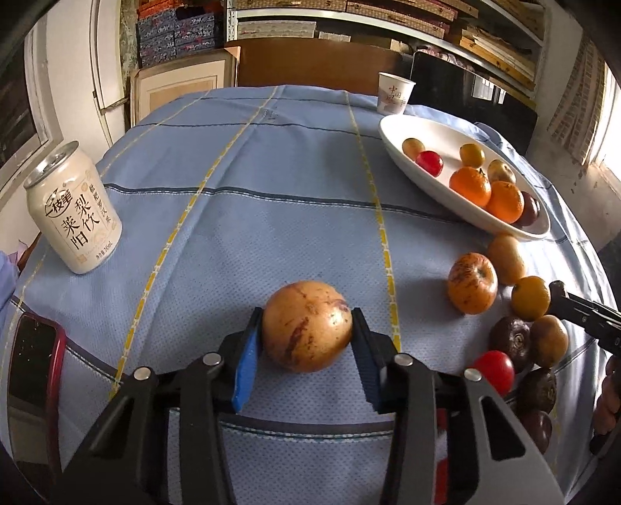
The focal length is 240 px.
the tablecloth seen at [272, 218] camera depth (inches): 7
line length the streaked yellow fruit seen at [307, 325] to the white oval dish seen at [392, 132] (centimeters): 26
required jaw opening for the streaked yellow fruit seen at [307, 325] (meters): 0.04
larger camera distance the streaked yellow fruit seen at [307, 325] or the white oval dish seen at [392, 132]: white oval dish
